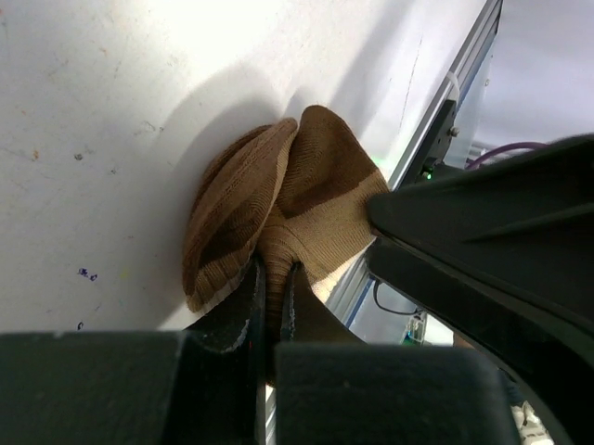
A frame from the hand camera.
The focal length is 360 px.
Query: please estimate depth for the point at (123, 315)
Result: ~12 centimeters
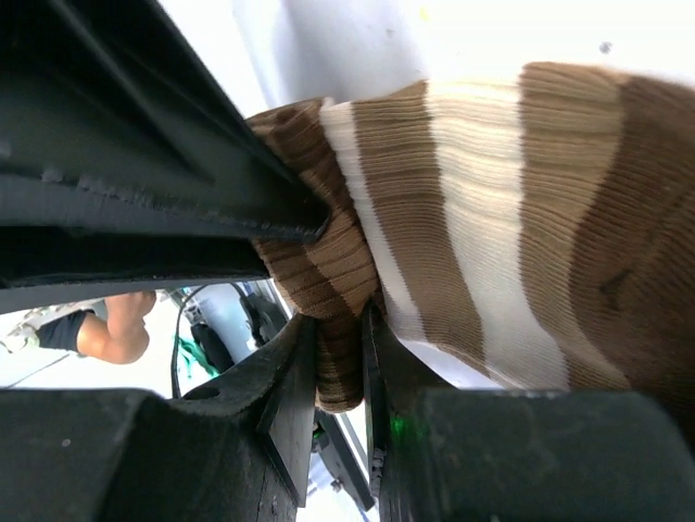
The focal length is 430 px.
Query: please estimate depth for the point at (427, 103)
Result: ~9 centimeters
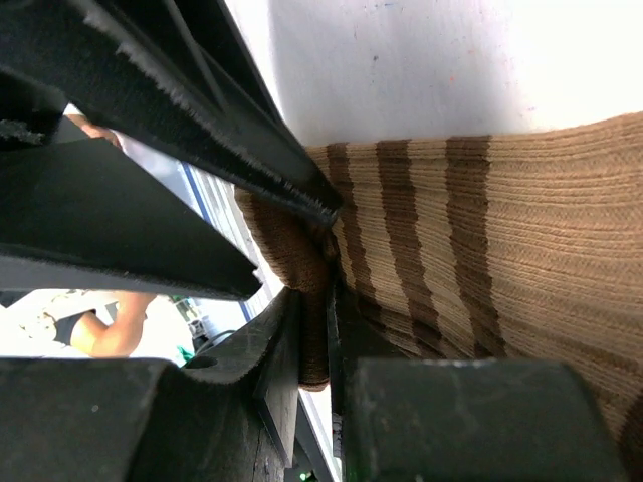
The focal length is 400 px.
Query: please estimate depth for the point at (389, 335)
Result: ~13 centimeters
